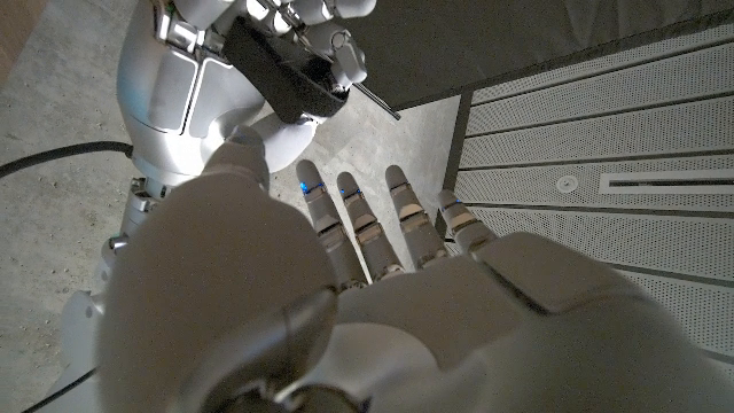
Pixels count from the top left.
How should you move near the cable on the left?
Move slowly and keep clear of the cable so that it doesn't snag or get pulled.
am i right that pixel (582,146) is further from camera than the point at (281,70)
Yes or no?
Yes.
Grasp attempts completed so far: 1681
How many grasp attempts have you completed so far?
1681 grasp attempts
For this photo, is pixel (145,38) or pixel (539,64) closer to the camera?
Pixel (145,38).
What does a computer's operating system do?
It manages the computer's hardware and lets other programs run on it.
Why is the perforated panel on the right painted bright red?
It isn't red; the perforated panel is a pale grey.
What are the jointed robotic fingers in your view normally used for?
Gripping and handling objects
distance from camera to pixel (234,107)?
18.8 centimeters.
How far does the camera sit from pixel (419,181)?
138.7 centimeters.
